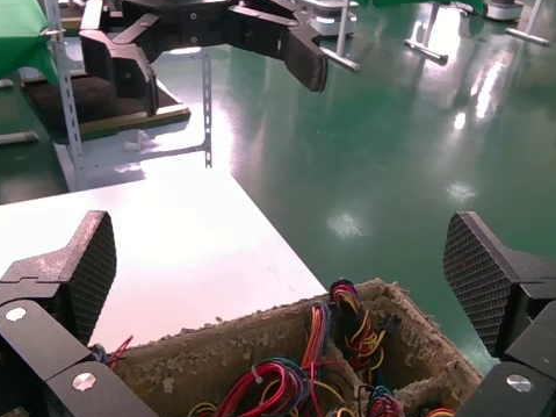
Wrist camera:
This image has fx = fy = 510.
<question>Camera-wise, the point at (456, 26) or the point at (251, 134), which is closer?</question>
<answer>the point at (251, 134)</answer>
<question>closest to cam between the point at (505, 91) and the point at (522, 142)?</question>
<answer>the point at (522, 142)</answer>
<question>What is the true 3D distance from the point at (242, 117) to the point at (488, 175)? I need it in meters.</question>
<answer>about 1.39 m</answer>
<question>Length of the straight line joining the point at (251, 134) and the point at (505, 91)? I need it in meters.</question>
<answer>about 1.82 m</answer>
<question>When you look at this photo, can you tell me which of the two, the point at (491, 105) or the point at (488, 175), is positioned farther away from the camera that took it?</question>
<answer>the point at (491, 105)</answer>
